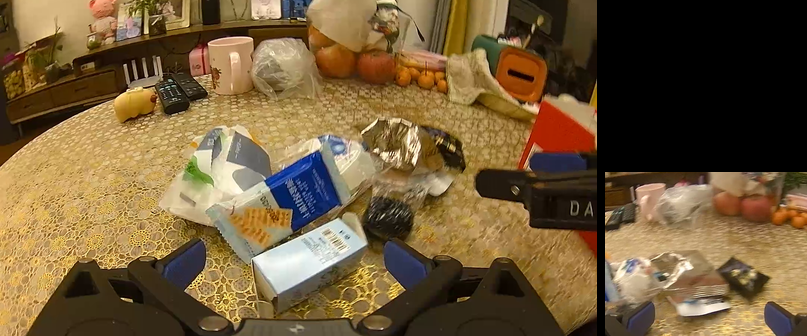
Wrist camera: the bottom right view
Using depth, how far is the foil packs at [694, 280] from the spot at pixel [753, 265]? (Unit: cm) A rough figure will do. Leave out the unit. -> 14
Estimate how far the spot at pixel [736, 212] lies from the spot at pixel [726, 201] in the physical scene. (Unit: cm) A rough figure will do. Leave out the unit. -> 4
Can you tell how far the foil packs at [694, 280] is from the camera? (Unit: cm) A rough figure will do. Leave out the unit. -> 25
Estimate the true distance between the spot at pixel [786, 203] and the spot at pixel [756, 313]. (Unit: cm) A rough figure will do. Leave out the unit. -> 41
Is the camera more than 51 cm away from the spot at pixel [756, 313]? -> No
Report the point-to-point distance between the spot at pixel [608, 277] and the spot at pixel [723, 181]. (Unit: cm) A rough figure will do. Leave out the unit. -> 36
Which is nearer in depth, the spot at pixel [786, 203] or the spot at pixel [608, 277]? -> spot at pixel [608, 277]
